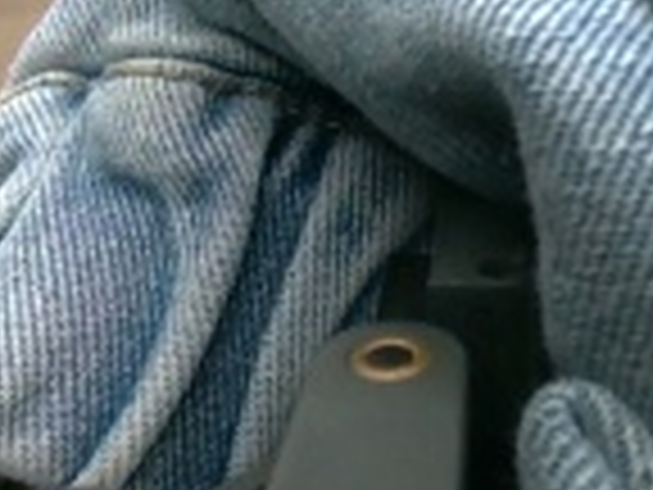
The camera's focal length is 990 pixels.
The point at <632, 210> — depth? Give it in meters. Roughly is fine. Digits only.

0.07

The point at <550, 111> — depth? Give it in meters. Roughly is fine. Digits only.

0.07

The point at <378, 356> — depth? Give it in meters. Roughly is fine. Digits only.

0.08

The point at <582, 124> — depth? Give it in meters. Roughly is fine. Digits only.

0.07

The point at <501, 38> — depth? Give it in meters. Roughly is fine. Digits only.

0.07

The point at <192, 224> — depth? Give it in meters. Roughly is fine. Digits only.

0.10

